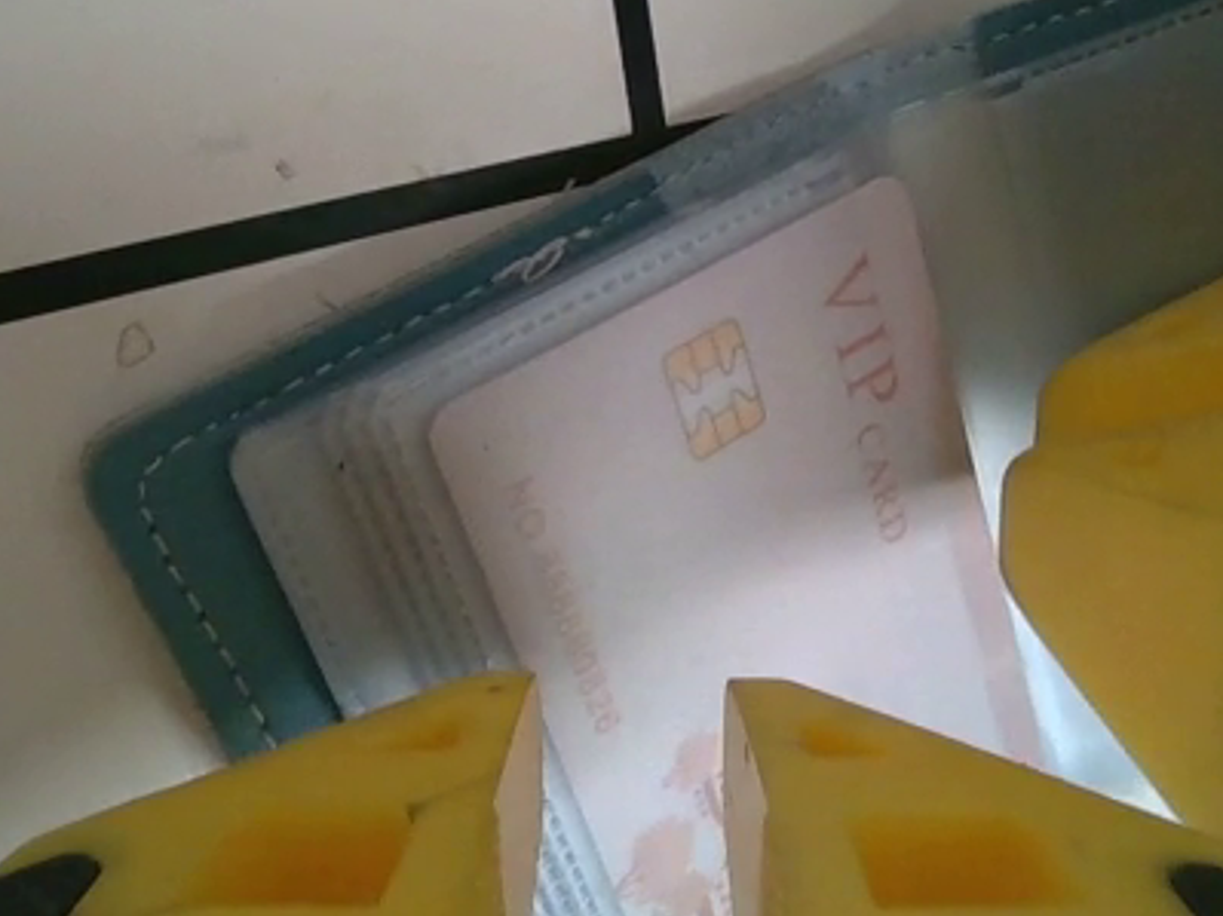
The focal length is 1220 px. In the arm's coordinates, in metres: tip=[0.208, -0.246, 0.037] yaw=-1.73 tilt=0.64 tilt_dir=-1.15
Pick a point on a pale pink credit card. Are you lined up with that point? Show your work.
Pale pink credit card: at (712, 531)
Where the gripper would land if lowered straight down: (529, 653)
Error right in the picture: about 0.019 m
Error up in the picture: about 0.008 m
Picture right, in the arm's axes = (cos(yaw), sin(yaw)) = (cos(-1.73), sin(-1.73)) = (-0.159, -0.987)
Picture up, in the arm's axes = (-sin(yaw), cos(yaw)) = (0.987, -0.159)
Move = error right * picture right + error up * picture up = 0.019 * (-0.159, -0.987) + 0.008 * (0.987, -0.159) = (0.005, -0.020) m
New position = tip + move = (0.208, -0.246) + (0.005, -0.020) = (0.213, -0.266) m
Length of the move = sqrt(0.005^2 + (-0.020)^2) = 0.021 m
Lined up (within 0.02 m)? 0.021 >= 0.02, so no
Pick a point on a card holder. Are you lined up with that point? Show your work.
Card holder: at (197, 562)
Where the gripper would land if lowered straight down: (529, 653)
Error right in the picture: about -0.027 m
Error up in the picture: about 0.011 m
Picture right, in the arm's axes = (cos(yaw), sin(yaw)) = (cos(-1.73), sin(-1.73)) = (-0.159, -0.987)
Picture up, in the arm's axes = (-sin(yaw), cos(yaw)) = (0.987, -0.159)
Move = error right * picture right + error up * picture up = -0.027 * (-0.159, -0.987) + 0.011 * (0.987, -0.159) = (0.015, 0.025) m
New position = tip + move = (0.208, -0.246) + (0.015, 0.025) = (0.223, -0.221) m
Length of the move = sqrt(0.015^2 + 0.025^2) = 0.029 m
Lined up (within 0.02 m)? 0.029 >= 0.02, so no
